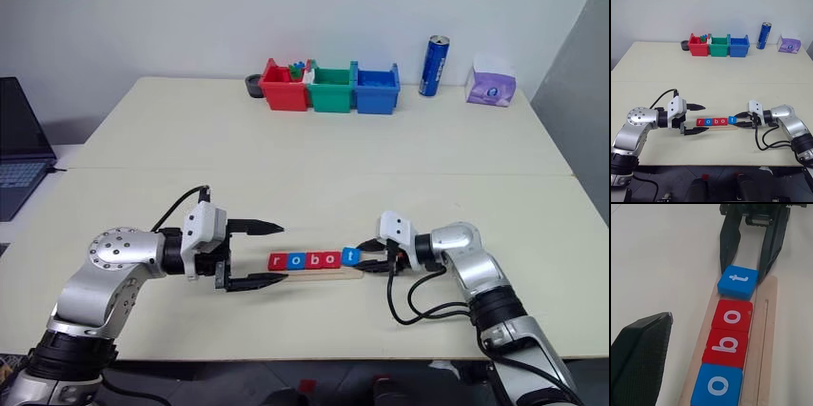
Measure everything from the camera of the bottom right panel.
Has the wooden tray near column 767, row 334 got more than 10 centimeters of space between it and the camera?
yes
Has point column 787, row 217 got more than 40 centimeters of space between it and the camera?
no
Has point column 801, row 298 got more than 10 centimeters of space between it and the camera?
yes
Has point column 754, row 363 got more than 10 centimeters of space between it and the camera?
yes
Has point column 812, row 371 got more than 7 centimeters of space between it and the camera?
yes
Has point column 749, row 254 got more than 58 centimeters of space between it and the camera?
no
